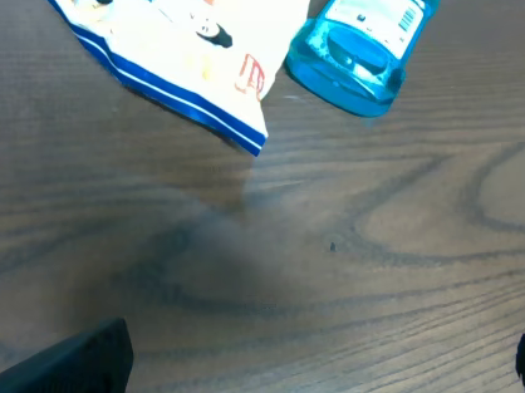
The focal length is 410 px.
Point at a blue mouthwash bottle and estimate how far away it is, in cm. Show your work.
Location: (352, 45)
Edges: (321, 11), (410, 52)
Size in the image = √((410 - 321)² + (52 - 11)²) = 98 px
Real size ≈ 6.5 cm
Distance = focal length · real size / size in the image = 410 · 6.5 / 98 = 27.2 cm
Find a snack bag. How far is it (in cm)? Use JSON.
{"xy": [190, 33], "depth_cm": 20.4}
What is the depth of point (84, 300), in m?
0.191
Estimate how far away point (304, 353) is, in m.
0.211
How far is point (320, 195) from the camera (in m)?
0.249
